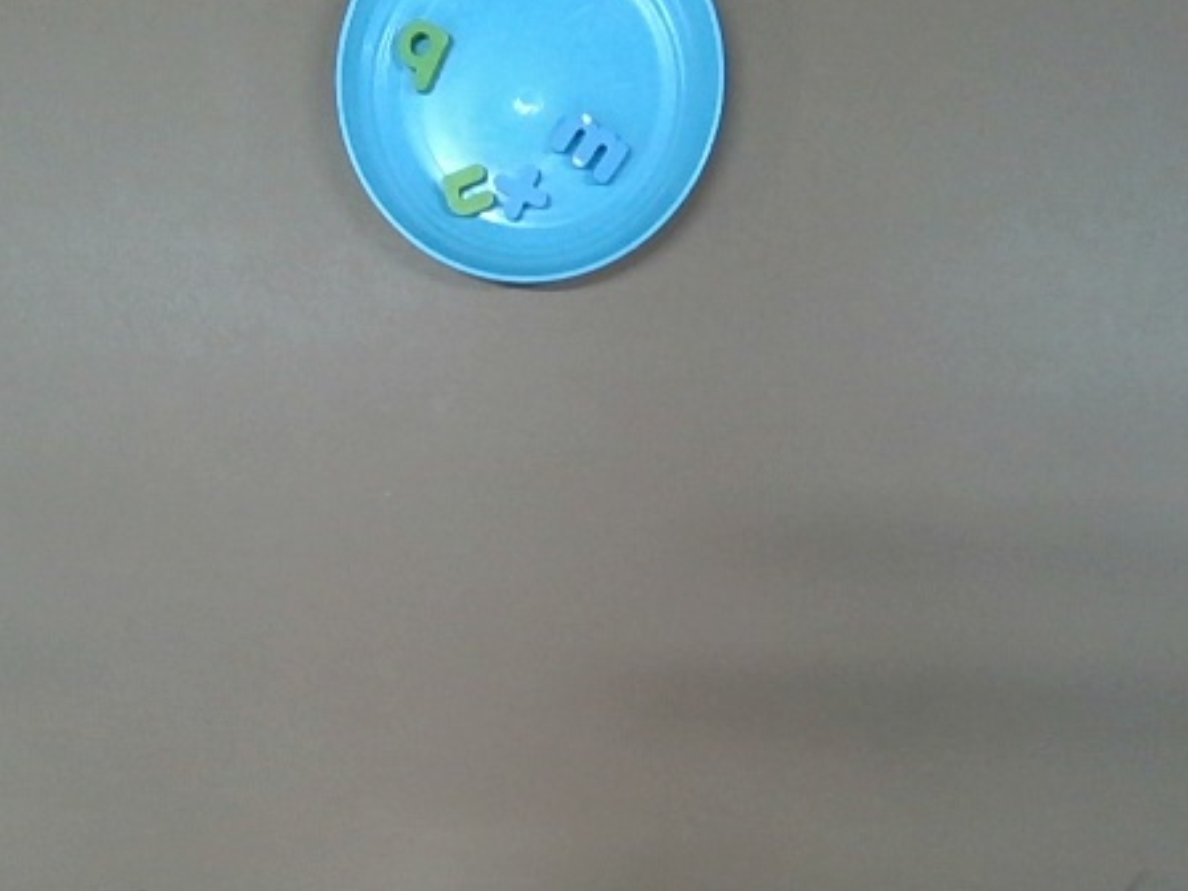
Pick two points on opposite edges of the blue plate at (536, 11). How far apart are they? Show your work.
Physical size ≈ 19.9 cm
Opposite edges: (338, 103), (722, 103)
Size in the image = 722 − 338 = 384 px
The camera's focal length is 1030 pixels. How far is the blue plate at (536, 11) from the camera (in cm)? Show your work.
Distance = focal length × physical size / size in the image = 1030 × 19.9 / 384 = 53.4 cm
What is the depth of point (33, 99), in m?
0.563
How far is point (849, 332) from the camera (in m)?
0.562
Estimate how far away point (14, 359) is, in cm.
58.9
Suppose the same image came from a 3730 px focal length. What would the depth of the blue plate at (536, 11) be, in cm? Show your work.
Distance = focal length × physical size / size in the image = 3730 × 19.9 / 384 = 193.3 cm
